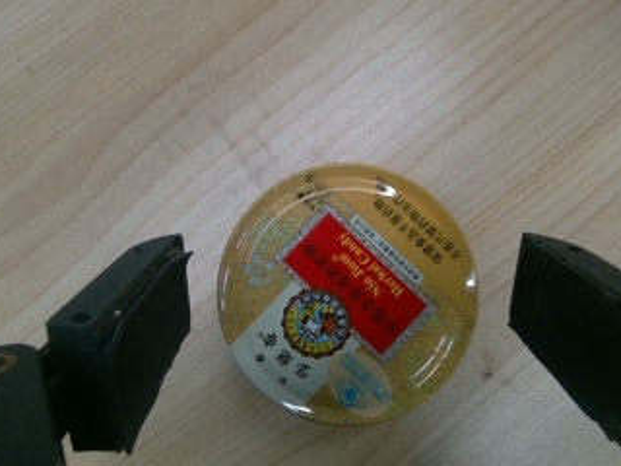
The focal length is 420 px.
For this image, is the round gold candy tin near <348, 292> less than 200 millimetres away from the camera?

yep

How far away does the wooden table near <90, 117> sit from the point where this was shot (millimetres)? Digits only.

147

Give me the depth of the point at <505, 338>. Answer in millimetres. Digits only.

137

